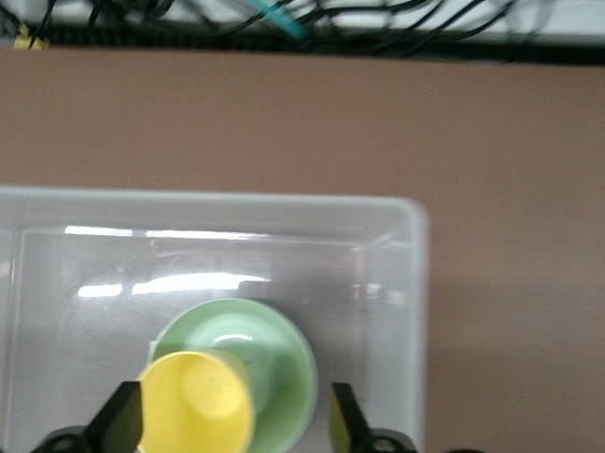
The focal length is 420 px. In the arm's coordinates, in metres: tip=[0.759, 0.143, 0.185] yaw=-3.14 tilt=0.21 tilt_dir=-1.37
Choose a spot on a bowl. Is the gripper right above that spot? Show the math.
Bowl: at (282, 366)
Where the gripper would land: (259, 359)
Error right in the image ~ 0.019 m
Error up in the image ~ -0.006 m
Image right, in the arm's axes = (cos(yaw), sin(yaw)) = (cos(-3.14), sin(-3.14)) = (-1.000, -0.002)
Image up, in the arm's axes = (-sin(yaw), cos(yaw)) = (0.002, -1.000)
Move = error right * image right + error up * image up = 0.019 * (-1.000, -0.002) + (-0.006) * (0.002, -1.000) = (-0.019, 0.006) m
New position = tip + move = (0.759, 0.143) + (-0.019, 0.006) = (0.740, 0.149) m
Distance to move = sqrt((-0.019)**2 + 0.006**2) = 0.01992 m
Lined up (within 0.02 m)? 0.01992 < 0.02, so yes
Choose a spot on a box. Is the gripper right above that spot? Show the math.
Box: at (172, 197)
Where the gripper would land: (259, 359)
Error right in the image ~ -0.047 m
Error up in the image ~ 0.111 m
Image right, in the arm's axes = (cos(yaw), sin(yaw)) = (cos(-3.14), sin(-3.14)) = (-1.000, -0.002)
Image up, in the arm's axes = (-sin(yaw), cos(yaw)) = (0.002, -1.000)
Move = error right * image right + error up * image up = -0.047 * (-1.000, -0.002) + 0.111 * (0.002, -1.000) = (0.047, -0.111) m
New position = tip + move = (0.759, 0.143) + (0.047, -0.111) = (0.806, 0.032) m
Distance to move = sqrt(0.047**2 + (-0.111)**2) = 0.121 m
Lined up (within 0.02 m)? 0.121 >= 0.02, so no
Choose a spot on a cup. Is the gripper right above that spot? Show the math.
Cup: at (195, 427)
Where the gripper would land: (259, 359)
Error right in the image ~ -0.047 m
Error up in the image ~ -0.046 m
Image right, in the arm's axes = (cos(yaw), sin(yaw)) = (cos(-3.14), sin(-3.14)) = (-1.000, -0.002)
Image up, in the arm's axes = (-sin(yaw), cos(yaw)) = (0.002, -1.000)
Move = error right * image right + error up * image up = -0.047 * (-1.000, -0.002) + (-0.046) * (0.002, -1.000) = (0.047, 0.046) m
New position = tip + move = (0.759, 0.143) + (0.047, 0.046) = (0.806, 0.189) m
Distance to move = sqrt(0.047**2 + 0.046**2) = 0.066 m
Lined up (within 0.02 m)? 0.066 >= 0.02, so no
